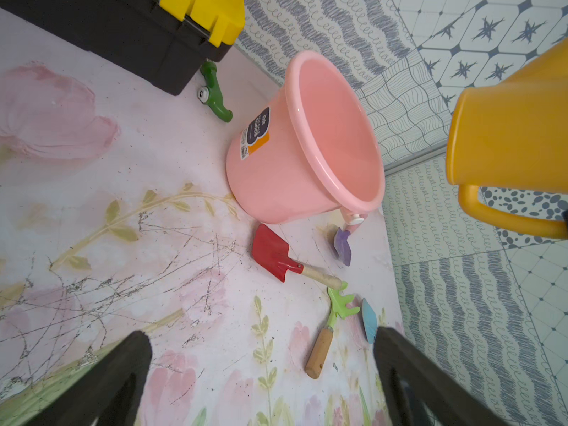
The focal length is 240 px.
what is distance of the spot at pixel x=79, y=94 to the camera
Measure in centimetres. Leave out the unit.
25.7
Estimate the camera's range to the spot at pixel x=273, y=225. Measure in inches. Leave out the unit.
17.4
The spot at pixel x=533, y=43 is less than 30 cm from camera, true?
No.
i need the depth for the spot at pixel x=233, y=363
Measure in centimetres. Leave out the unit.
31.3
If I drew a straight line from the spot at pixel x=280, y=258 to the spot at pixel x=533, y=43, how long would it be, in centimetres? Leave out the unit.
71.3
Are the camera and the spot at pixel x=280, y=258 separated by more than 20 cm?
Yes.
